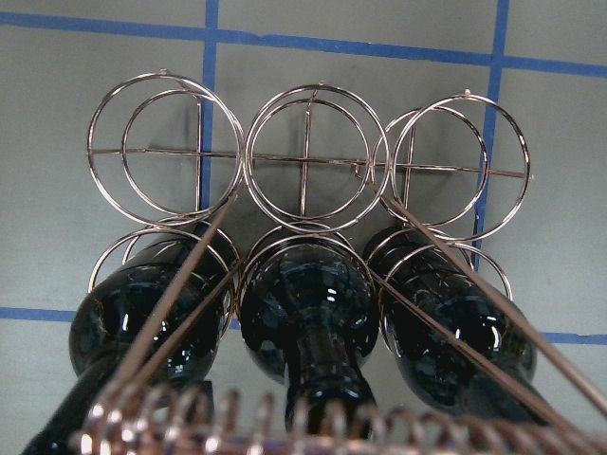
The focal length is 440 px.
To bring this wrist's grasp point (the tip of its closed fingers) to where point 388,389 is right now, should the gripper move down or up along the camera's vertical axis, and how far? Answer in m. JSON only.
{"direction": "down", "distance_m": 0.091}

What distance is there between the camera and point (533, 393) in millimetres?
174

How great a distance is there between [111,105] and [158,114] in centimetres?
3.8

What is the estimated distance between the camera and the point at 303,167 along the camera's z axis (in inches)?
14.55

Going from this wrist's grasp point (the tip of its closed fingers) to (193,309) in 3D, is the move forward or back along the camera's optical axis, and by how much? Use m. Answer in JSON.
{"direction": "forward", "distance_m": 0.055}

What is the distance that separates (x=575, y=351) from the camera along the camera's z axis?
0.410 meters

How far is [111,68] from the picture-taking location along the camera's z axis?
0.349 meters

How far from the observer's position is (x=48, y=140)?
354 millimetres

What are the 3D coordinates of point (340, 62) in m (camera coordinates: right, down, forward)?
(0.025, -0.134, 0.360)

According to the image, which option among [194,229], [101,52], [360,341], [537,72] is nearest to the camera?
[360,341]

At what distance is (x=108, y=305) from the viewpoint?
0.206m

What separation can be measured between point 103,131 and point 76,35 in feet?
0.250

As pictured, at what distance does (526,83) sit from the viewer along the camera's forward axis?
372 millimetres

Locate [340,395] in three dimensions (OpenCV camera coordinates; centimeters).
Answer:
(1.0, 5.4, 13.7)

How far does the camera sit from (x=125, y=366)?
0.166 meters

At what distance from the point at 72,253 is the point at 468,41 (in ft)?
1.233

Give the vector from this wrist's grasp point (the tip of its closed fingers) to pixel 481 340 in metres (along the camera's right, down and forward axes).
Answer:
(0.071, -0.005, 0.050)

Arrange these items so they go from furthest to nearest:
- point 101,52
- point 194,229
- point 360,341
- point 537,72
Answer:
point 537,72 > point 101,52 > point 194,229 > point 360,341

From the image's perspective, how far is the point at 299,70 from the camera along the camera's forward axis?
0.358 metres

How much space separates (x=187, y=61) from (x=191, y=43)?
0.56 inches

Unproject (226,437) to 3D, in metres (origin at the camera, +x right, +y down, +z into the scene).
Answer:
(-0.020, 0.052, 0.106)

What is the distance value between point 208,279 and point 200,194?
0.138 m

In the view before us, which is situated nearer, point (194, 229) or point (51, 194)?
point (194, 229)

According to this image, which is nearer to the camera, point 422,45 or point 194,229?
point 194,229

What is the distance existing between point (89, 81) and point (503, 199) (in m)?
0.360

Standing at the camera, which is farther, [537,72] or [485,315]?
[537,72]

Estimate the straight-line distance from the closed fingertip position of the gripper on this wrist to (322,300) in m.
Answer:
0.045
